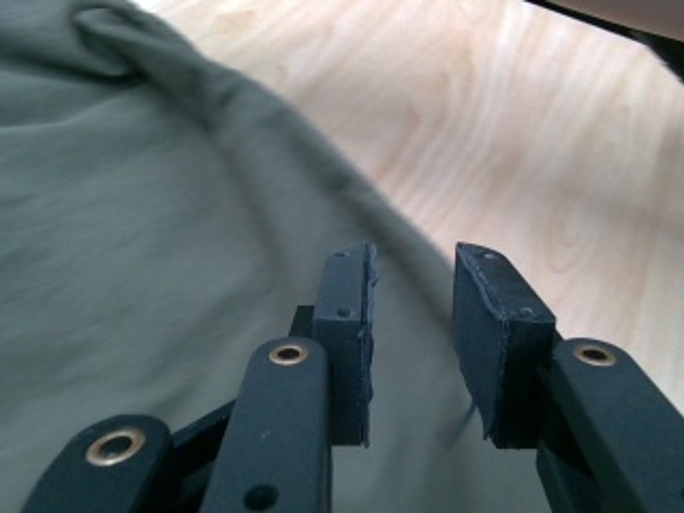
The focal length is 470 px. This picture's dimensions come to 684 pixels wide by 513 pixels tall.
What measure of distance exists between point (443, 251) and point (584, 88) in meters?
0.201

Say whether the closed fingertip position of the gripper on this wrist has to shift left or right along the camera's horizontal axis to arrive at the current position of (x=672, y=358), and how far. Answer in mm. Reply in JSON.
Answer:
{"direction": "right", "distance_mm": 150}

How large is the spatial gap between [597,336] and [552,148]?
136mm

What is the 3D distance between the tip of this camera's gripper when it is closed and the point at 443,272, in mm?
120

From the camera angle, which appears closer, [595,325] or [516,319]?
[516,319]

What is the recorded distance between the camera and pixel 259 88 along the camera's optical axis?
0.295 meters

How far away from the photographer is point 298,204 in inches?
9.96

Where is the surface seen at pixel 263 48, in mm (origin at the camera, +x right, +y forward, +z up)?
(-57, 347, 154)

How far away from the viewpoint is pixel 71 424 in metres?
0.187

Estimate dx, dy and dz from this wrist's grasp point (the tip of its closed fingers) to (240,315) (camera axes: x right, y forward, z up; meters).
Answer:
(-0.064, 0.106, -0.020)

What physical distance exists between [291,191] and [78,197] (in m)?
0.108

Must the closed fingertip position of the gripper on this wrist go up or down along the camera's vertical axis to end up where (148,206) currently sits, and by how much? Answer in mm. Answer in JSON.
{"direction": "up", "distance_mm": 34}

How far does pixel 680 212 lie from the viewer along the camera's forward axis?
0.908ft

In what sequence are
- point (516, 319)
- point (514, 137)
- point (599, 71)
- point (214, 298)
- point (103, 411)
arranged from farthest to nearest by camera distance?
point (599, 71), point (514, 137), point (214, 298), point (103, 411), point (516, 319)

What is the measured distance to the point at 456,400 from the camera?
20.0 cm

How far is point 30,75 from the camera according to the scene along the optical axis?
0.923 ft

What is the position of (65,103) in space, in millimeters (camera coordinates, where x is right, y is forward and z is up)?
(-159, 277, 88)

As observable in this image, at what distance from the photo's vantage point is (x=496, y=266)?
3.56 inches

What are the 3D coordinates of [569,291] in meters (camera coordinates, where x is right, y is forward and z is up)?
(0.123, 0.242, -0.019)

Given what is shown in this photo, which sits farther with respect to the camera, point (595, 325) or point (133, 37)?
point (133, 37)

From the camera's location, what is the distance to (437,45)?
361 millimetres

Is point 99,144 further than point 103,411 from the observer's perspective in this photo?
Yes

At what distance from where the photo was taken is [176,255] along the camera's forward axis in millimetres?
232

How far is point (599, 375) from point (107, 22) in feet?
1.066

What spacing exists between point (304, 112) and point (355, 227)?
0.109 m

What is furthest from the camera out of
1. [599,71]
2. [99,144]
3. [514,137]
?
[599,71]

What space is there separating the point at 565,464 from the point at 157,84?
302mm
